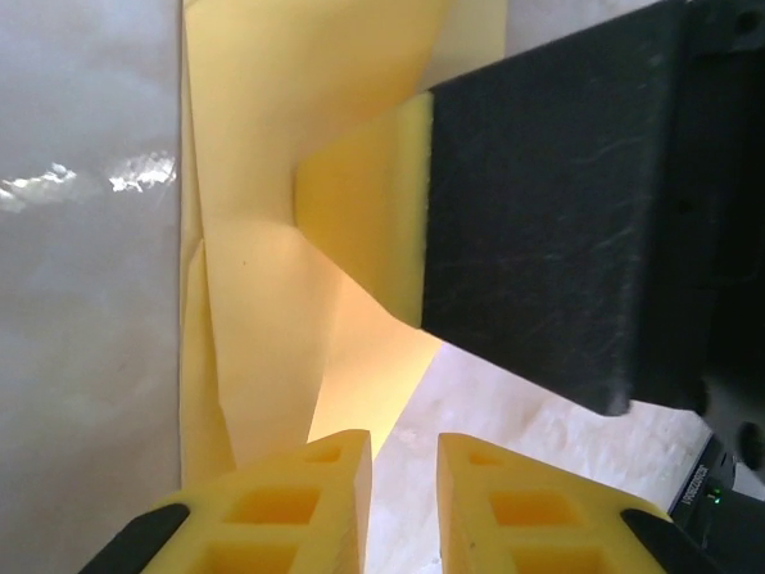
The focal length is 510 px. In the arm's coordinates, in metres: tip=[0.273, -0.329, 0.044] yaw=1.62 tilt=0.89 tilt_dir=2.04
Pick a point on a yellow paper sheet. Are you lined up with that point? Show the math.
Yellow paper sheet: pixel (295, 86)
Going straight down, the gripper lands at: (311, 412)
Error right in the picture ≈ -0.003 m
Error up in the picture ≈ 0.069 m
Picture right, in the arm's axes = (cos(yaw), sin(yaw)) = (cos(1.62), sin(1.62)) = (-0.049, 0.999)
Picture up, in the arm's axes = (-sin(yaw), cos(yaw)) = (-0.999, -0.049)
Move = error right × picture right + error up × picture up = -0.003 × (-0.049, 0.999) + 0.069 × (-0.999, -0.049) = (-0.069, -0.006) m
Target = tip + move = (0.273, -0.329) + (-0.069, -0.006) = (0.204, -0.335) m
Length of the move = √((-0.069)² + (-0.006)²) = 0.069 m
Lined up (within 0.02 m)? 0.069 ≥ 0.02, so no
